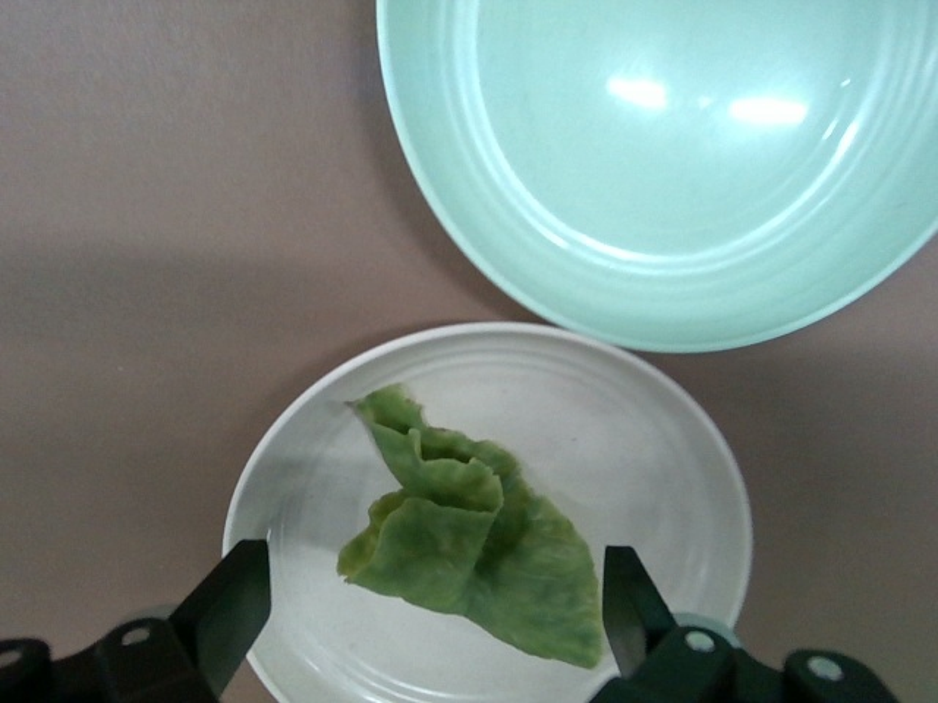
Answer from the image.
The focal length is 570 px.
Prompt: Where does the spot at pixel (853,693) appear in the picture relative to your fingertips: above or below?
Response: The spot at pixel (853,693) appears below the fingertips in the picture.

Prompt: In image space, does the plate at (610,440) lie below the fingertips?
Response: No.

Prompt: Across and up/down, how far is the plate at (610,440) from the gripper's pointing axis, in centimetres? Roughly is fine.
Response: You'd move 6 centimetres right and 3 centimetres up.

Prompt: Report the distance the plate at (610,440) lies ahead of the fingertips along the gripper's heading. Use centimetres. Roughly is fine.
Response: That'd be 5 centimetres.

